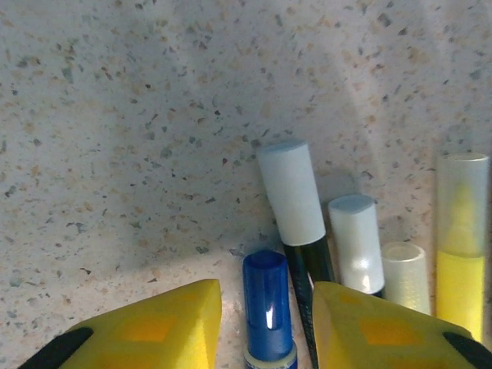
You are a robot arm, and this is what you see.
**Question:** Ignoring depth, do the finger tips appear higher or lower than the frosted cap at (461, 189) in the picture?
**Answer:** lower

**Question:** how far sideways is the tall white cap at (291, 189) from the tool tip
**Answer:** right: 0.007 m

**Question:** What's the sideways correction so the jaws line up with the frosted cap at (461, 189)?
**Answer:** right: 0.068 m

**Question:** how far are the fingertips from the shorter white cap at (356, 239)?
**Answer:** 0.034 m

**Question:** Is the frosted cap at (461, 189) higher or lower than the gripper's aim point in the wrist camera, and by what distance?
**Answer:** up: 0.020 m

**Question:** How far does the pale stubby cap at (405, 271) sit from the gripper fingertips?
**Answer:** 0.053 m

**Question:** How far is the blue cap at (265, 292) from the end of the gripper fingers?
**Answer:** 0.008 m

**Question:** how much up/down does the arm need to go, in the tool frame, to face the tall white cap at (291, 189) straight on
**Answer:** up: 0.026 m

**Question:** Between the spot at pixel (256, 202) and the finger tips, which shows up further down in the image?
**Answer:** the finger tips

